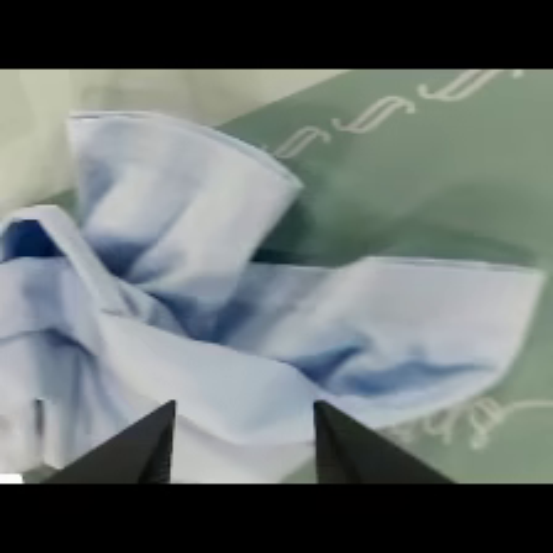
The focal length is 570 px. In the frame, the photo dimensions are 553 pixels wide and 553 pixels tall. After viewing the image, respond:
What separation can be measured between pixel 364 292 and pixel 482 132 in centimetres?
7.2

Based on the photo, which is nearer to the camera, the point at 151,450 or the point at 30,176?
the point at 151,450

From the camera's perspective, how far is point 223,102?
26.0 cm

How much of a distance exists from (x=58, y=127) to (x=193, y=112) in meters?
0.104

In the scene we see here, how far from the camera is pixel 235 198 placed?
24.7cm

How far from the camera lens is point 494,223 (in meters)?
0.202

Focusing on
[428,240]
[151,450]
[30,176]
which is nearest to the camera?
[151,450]

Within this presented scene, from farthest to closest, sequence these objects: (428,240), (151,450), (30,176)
1. (30,176)
2. (428,240)
3. (151,450)

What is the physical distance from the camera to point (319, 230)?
245mm

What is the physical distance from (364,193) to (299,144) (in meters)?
0.036

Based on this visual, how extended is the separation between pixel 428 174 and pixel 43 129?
0.234m

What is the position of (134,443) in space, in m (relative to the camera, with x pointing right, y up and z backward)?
(-0.029, -0.037, -0.154)

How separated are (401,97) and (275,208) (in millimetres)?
66

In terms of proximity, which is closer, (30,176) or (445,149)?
(445,149)

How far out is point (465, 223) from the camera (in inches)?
8.18

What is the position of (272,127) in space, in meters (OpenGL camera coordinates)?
(0.014, 0.079, -0.247)

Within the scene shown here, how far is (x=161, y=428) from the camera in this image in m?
0.167

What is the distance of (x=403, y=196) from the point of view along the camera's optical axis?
21.9 centimetres

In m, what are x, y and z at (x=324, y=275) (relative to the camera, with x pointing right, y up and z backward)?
(0.036, 0.014, -0.240)

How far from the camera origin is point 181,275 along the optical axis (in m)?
0.263

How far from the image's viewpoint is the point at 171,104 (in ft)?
0.909
